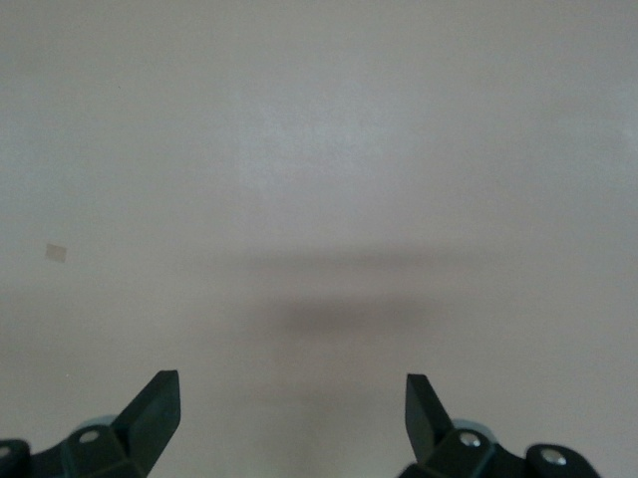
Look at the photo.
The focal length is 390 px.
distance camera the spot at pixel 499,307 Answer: The depth is 0.571 m.
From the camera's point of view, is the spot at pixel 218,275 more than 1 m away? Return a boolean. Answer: False
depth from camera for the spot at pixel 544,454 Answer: Approximately 0.096 m.
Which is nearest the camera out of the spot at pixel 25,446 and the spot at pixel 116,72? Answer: The spot at pixel 25,446 is closer to the camera.
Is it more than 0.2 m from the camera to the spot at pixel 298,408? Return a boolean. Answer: True
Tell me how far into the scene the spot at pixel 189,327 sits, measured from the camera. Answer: 0.581 m from the camera.
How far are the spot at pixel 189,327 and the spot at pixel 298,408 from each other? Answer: I get 0.209 m.
